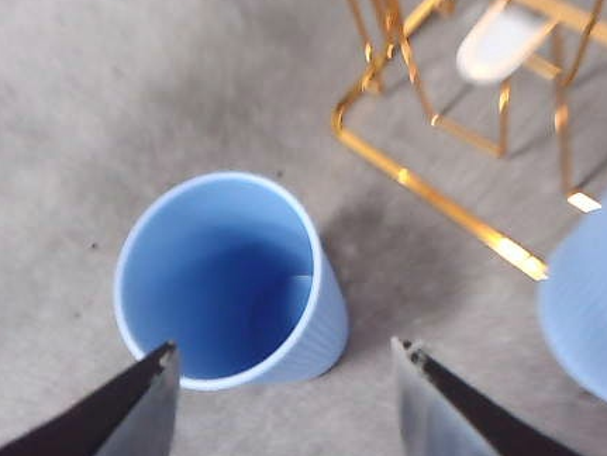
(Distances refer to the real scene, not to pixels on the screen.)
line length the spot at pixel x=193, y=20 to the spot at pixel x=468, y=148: 200 millimetres
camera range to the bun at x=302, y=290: Not in the image
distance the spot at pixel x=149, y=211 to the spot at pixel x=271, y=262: 84 millimetres
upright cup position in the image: x=230, y=279
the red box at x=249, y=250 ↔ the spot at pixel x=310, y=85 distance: Not found
